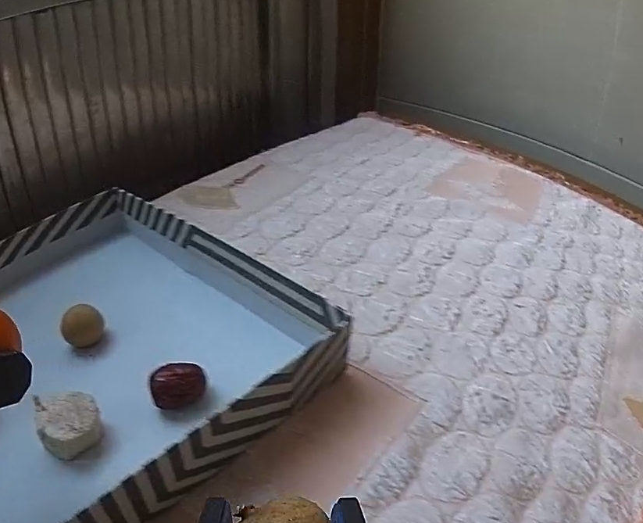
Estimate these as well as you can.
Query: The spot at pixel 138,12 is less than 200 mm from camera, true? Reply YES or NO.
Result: NO
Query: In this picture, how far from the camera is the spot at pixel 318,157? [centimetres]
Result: about 51.0 cm
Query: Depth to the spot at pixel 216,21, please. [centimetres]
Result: about 55.1 cm
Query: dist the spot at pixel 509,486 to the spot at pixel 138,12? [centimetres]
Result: about 53.9 cm
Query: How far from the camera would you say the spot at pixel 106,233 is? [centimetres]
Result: about 34.7 cm
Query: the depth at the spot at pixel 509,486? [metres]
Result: about 0.191 m
